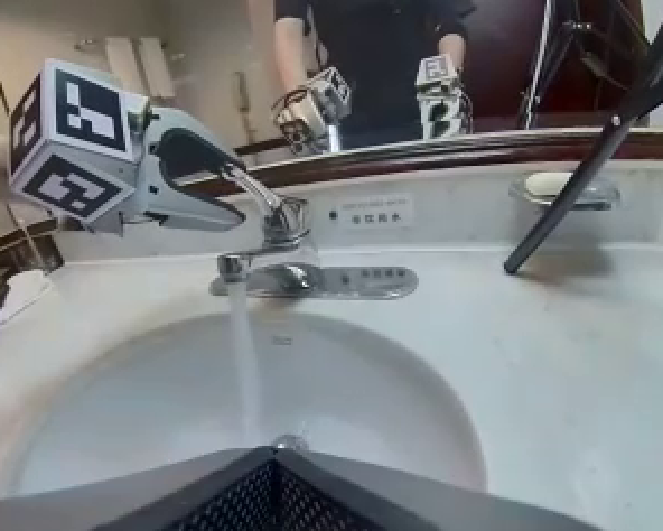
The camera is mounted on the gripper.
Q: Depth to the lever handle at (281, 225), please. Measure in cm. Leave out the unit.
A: 35.2
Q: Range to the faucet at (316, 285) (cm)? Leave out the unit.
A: 39.5
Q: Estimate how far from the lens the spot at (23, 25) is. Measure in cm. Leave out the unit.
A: 91.8
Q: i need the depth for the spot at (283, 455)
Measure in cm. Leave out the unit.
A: 9.7
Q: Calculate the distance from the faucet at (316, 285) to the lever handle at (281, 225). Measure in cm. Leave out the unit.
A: 8.7
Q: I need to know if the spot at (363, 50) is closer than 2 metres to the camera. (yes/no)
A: yes
